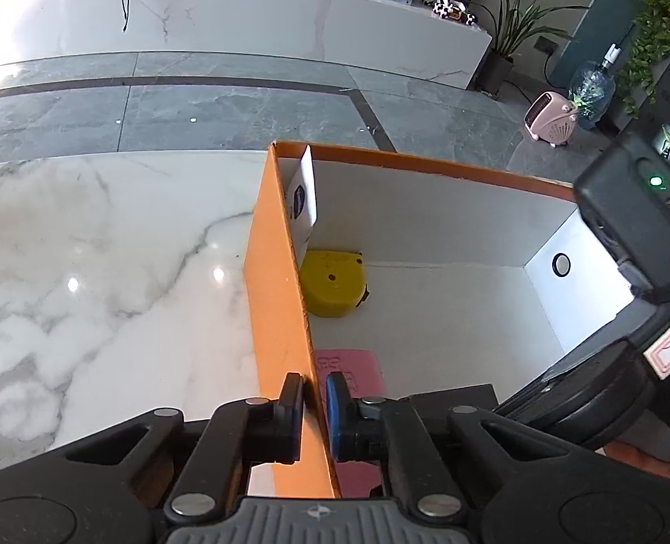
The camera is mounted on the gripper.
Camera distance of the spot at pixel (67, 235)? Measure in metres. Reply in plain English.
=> Maybe 0.255m.
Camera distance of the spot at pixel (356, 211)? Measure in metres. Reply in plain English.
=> Maybe 0.263m.
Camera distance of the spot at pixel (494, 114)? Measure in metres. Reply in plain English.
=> Maybe 1.547m.
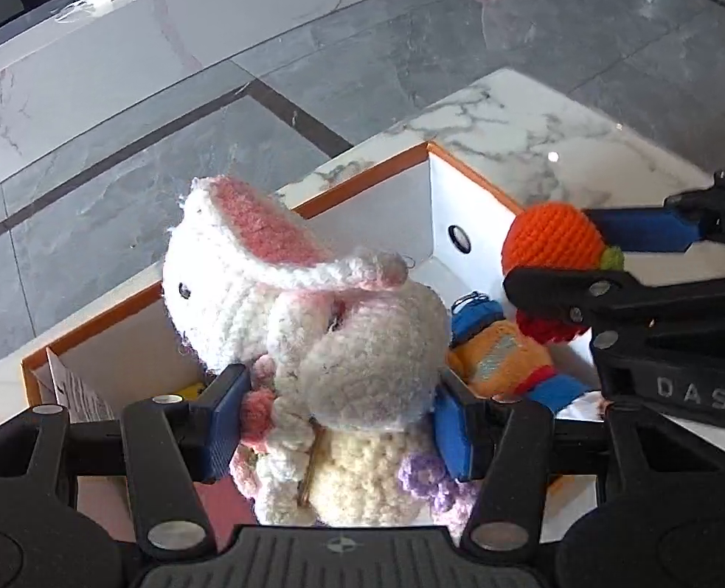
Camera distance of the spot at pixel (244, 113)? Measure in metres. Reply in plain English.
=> Maybe 1.382m.
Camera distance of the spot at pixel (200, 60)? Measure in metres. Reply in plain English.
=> Maybe 1.599m.
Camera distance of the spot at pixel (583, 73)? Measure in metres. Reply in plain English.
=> Maybe 1.310m.
